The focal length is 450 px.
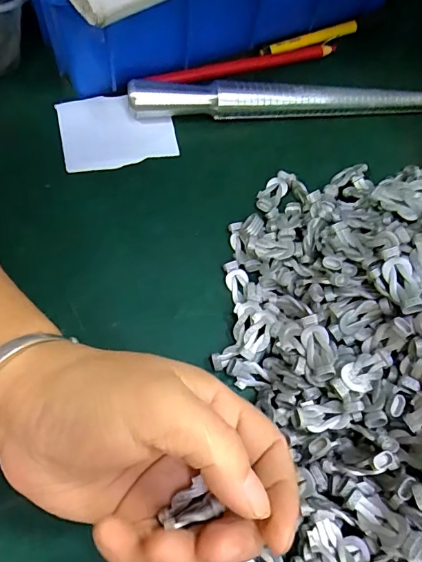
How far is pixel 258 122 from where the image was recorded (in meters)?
0.315

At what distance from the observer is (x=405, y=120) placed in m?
0.329

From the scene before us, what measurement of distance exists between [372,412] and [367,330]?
4.4cm

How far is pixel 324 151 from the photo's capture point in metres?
0.309

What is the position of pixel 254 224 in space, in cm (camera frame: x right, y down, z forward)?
(2.6, -3.4, 27.1)

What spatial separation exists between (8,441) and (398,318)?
17.8 centimetres

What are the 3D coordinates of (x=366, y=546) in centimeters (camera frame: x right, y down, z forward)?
(7.1, 12.1, 20.5)

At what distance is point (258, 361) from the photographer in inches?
9.66

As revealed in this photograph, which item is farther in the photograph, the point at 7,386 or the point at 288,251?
the point at 288,251

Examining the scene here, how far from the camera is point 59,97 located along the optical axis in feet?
1.015

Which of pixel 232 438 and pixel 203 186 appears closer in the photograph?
pixel 232 438

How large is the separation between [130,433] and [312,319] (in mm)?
117

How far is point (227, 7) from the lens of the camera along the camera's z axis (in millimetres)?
283

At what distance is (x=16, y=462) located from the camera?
6.61 inches

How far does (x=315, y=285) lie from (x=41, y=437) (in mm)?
150

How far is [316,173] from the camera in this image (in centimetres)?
30.0

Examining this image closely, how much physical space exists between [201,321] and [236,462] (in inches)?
4.50

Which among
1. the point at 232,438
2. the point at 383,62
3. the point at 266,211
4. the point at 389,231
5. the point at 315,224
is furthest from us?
the point at 383,62

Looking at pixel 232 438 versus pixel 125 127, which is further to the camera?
pixel 125 127

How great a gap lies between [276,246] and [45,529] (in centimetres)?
18.7

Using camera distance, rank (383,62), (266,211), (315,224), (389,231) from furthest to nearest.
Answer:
(383,62)
(266,211)
(315,224)
(389,231)

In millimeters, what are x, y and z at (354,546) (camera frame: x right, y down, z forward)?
(66, 122, 206)

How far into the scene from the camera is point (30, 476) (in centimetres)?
16.8
